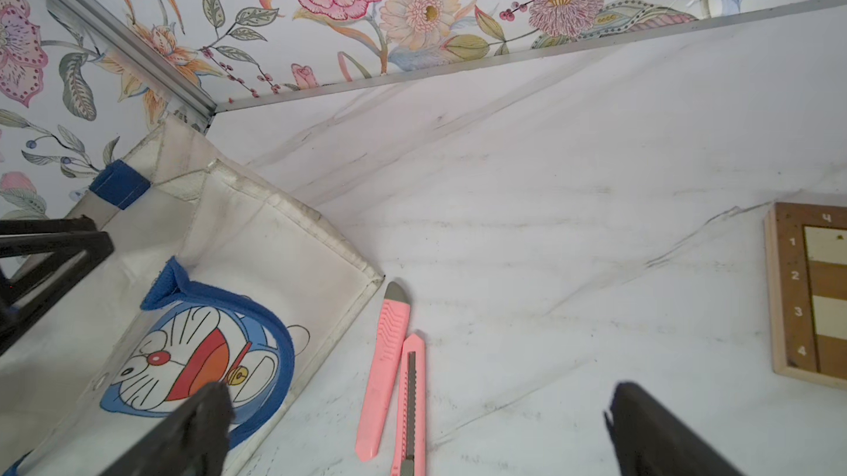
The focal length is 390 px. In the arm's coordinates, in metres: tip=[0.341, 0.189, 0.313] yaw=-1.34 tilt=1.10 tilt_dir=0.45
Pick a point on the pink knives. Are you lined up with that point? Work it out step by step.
Pink knives: at (382, 377)
Spot straight below the gripper: (561, 451)
Offset right in the image: about -0.163 m
Offset up in the image: about 0.059 m
Image right, in the arm's axes = (cos(yaw), sin(yaw)) = (cos(-1.34), sin(-1.34)) = (0.229, -0.973)
Image up, in the arm's axes = (-sin(yaw), cos(yaw)) = (0.973, 0.229)
Move = offset right * image right + offset up * image up = -0.163 * (0.229, -0.973) + 0.059 * (0.973, 0.229) = (0.020, 0.172) m
Goal = tip + move = (0.341, 0.189) + (0.020, 0.172) = (0.361, 0.361) m
Distance to move = sqrt(0.020^2 + 0.172^2) = 0.173 m
Lined up (within 0.02 m)? 0.173 >= 0.02, so no
